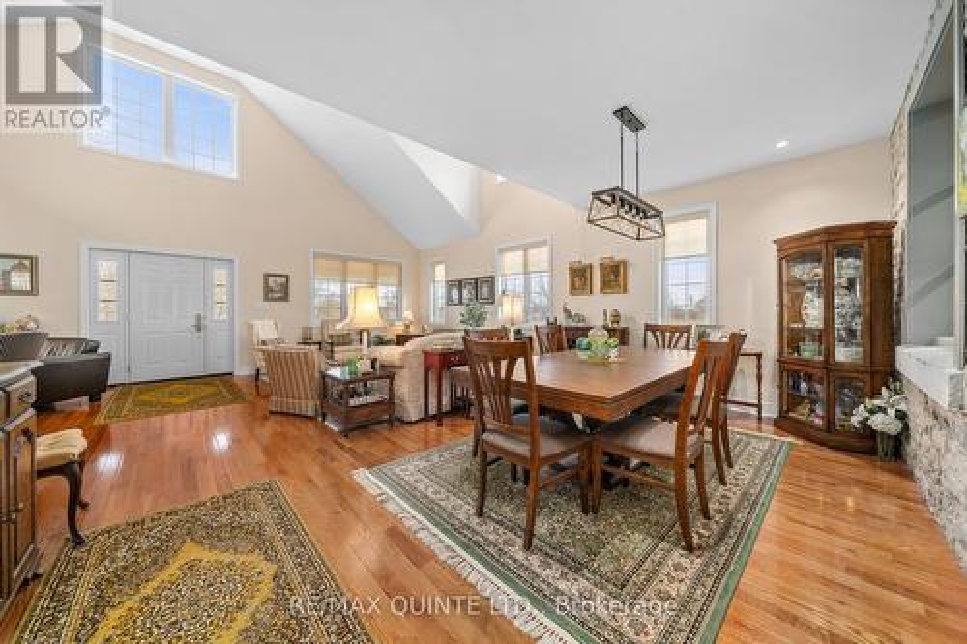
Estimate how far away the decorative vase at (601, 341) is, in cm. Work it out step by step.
Edges: (600, 326), (600, 361)
Real size ≈ 25.6 cm
Size in the image = 361 - 326 = 35 px
Focal length ≈ 370 px
Distance = focal length × real size / size in the image = 370 × 25.6 / 35 = 270.6 cm
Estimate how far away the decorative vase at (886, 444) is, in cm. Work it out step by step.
Edges: (885, 433), (885, 460)
Real size ≈ 20.0 cm
Size in the image = 460 - 433 = 27 px
Distance = focal length × real size / size in the image = 370 × 20.0 / 27 = 274.1 cm
